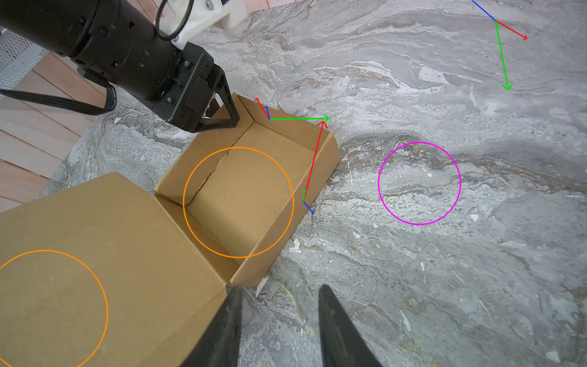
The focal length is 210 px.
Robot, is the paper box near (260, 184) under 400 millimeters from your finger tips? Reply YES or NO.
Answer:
YES
